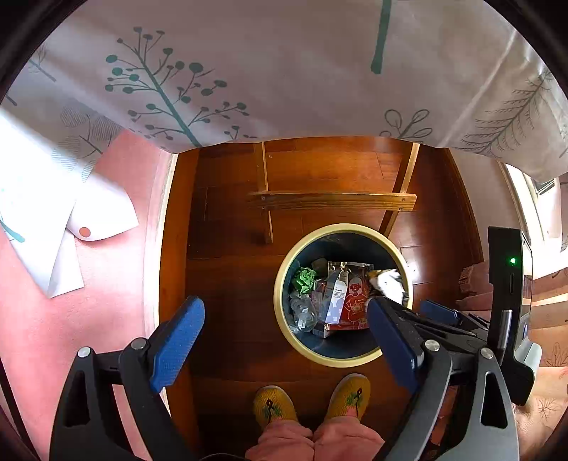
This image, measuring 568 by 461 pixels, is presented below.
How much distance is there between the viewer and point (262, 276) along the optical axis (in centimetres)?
59.1

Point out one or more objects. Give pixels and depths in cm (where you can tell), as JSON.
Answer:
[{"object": "pink rug", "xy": [71, 319]}, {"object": "clear bottle", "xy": [304, 313]}, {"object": "green crumpled wad", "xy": [305, 279], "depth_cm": 46.7}, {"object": "patterned tablecloth", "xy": [284, 71], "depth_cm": 7.3}, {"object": "red snack packet", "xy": [355, 301], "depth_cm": 43.1}]

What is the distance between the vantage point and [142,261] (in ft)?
0.884

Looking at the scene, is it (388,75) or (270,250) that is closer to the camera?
(388,75)

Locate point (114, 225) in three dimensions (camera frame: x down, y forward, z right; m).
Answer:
(-0.014, 0.162, -0.161)

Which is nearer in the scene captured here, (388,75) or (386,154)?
(388,75)

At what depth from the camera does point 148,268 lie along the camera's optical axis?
285 mm

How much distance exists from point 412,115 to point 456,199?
83.3 cm

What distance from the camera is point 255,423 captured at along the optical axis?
18.59 inches

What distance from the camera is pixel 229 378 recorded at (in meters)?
0.513

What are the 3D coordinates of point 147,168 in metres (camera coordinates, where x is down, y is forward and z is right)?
(-0.106, 0.268, -0.203)

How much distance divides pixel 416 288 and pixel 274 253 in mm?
448

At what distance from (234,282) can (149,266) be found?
317 millimetres

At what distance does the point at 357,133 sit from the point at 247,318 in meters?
0.544

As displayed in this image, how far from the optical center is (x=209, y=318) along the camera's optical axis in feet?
1.838

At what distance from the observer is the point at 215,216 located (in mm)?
641

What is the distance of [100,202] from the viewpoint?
0.466 feet

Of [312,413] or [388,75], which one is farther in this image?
[312,413]
